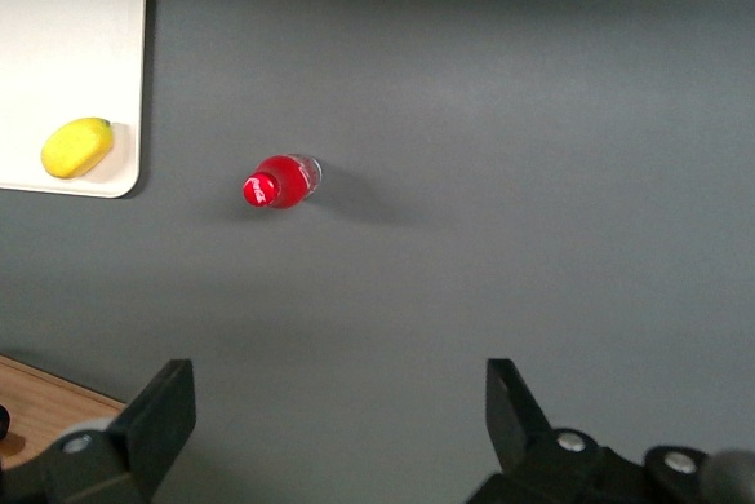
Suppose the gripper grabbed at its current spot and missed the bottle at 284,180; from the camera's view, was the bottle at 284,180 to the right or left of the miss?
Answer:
left
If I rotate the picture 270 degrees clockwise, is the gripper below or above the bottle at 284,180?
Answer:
above
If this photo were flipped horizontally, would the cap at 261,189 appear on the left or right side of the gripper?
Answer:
right
